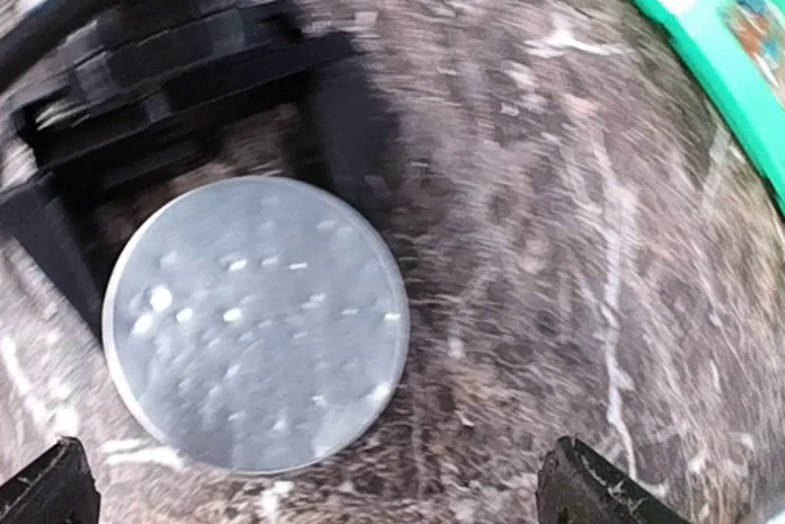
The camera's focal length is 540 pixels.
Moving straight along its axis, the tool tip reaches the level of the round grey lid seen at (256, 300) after 5 cm.
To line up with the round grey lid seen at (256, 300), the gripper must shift left.
